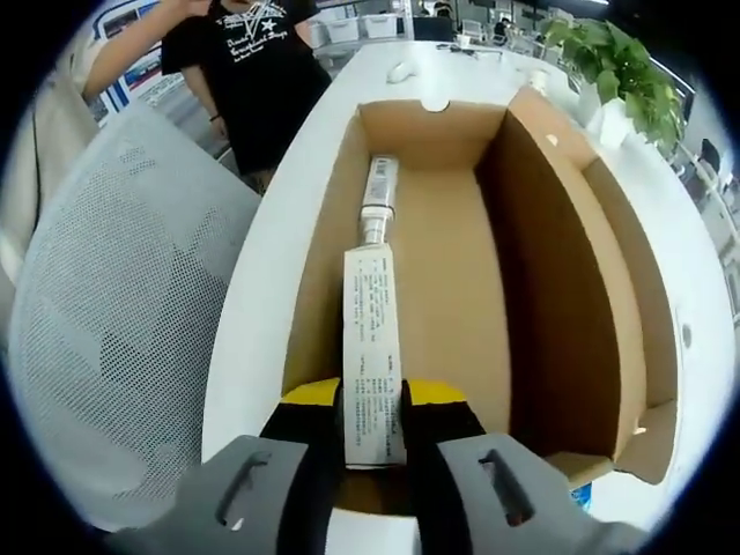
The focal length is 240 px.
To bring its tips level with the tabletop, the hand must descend 1.6 in.
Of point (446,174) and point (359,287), point (359,287) is higher.
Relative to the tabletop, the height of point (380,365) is 2.5 in.
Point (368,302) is 2.5 in above the tabletop.
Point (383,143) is 1.7 in above the tabletop.
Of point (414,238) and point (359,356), point (414,238) is lower.
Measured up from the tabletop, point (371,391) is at 2.6 in.
